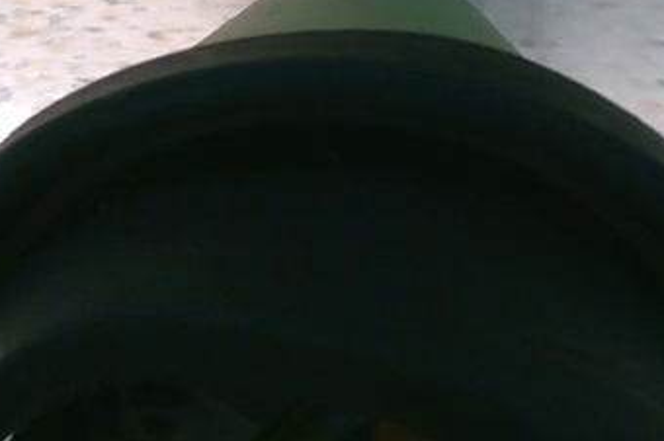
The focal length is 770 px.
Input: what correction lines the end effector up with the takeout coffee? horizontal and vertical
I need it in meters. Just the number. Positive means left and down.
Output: -0.001, -0.037
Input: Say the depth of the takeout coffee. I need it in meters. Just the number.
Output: 0.055
